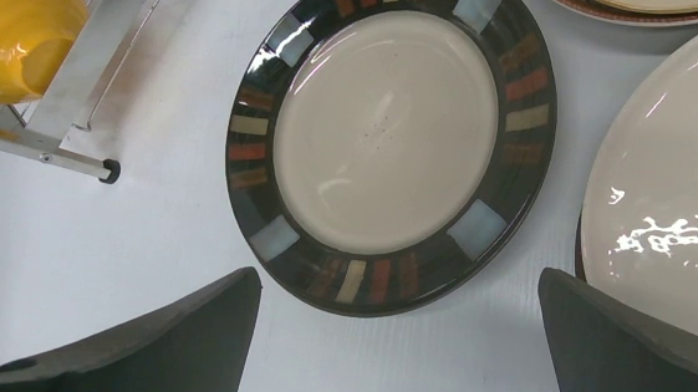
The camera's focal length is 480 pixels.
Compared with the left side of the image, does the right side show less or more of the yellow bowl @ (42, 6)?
Less
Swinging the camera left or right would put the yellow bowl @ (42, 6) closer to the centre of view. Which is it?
Left
